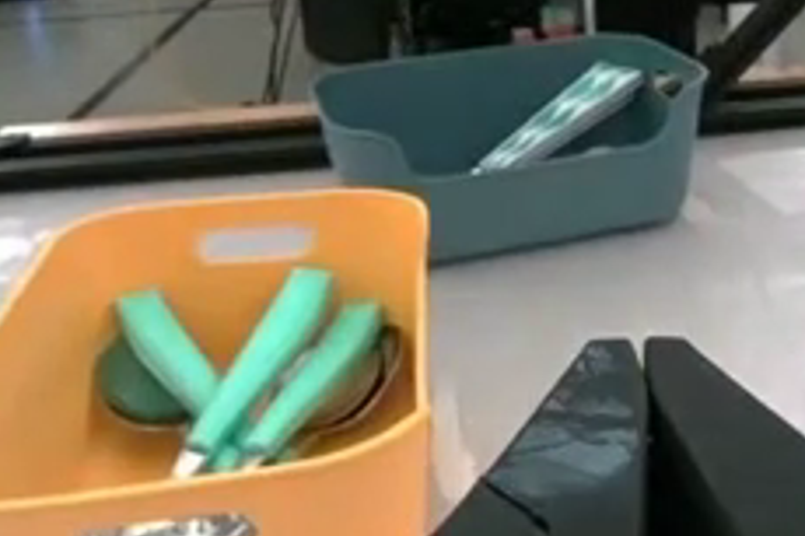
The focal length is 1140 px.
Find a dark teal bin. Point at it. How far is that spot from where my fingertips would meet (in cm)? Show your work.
Where the fingertips would meet: pixel (629, 409), depth ~ 11.0 cm
Dark teal bin: pixel (418, 113), depth ~ 69.4 cm
Ahead = object depth - fingertip depth = 69.4 - 11.0 = 58.4 cm
Right of the fingertips ~ -7.5 cm
Down from the fingertips ~ -7.8 cm
Distance = sqrt(ahead**2 + right**2 + down**2) = sqrt(58.4**2 + (-7.5)**2 + (-7.8)**2) = 59.4 cm
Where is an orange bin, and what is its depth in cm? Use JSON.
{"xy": [330, 502], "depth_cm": 29.3}
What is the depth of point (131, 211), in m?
0.461
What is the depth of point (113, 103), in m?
3.722
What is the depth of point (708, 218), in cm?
62.2
